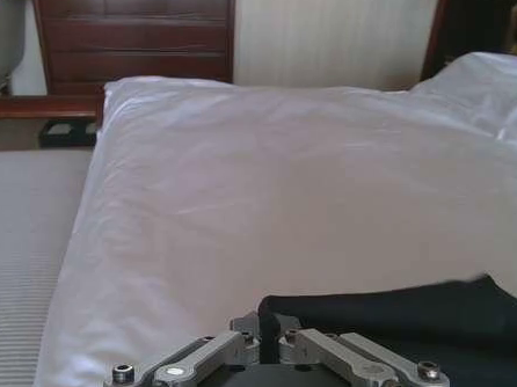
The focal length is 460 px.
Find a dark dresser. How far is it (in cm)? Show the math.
Location: (107, 28)
Edge pixels: (39, 33), (233, 33)
Apparent size = 233 - 39 = 194 px
Actual size: about 112.0 cm
Depth = focal length * actual size / apparent size = 460 * 112.0 / 194 = 265.6 cm
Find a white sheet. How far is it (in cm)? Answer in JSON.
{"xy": [230, 196], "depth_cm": 76.9}
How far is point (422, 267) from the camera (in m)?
0.618
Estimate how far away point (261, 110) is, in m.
1.206
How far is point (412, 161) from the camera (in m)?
0.941
